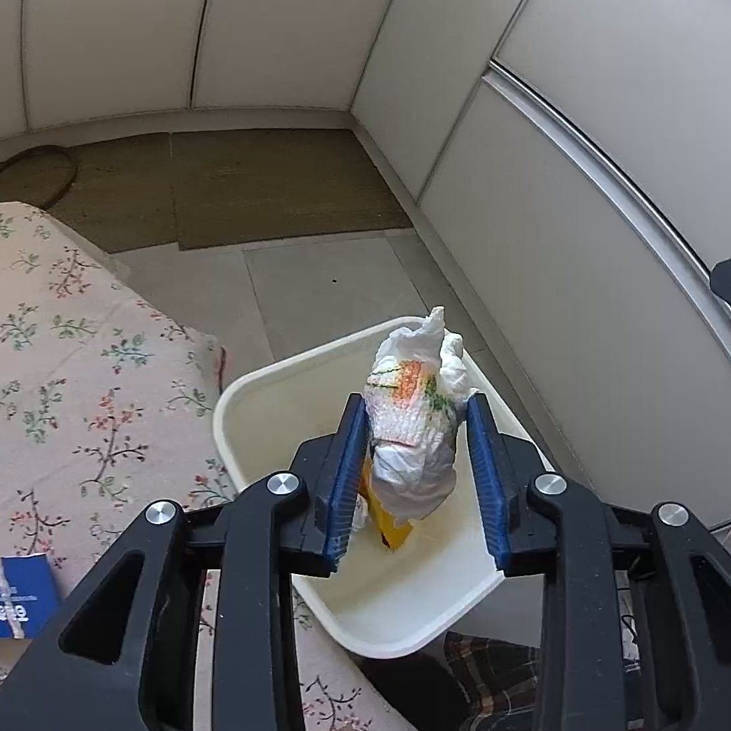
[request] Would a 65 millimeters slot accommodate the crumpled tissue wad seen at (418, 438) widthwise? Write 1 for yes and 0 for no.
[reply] 1
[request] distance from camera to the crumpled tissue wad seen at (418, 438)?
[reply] 4.3 inches
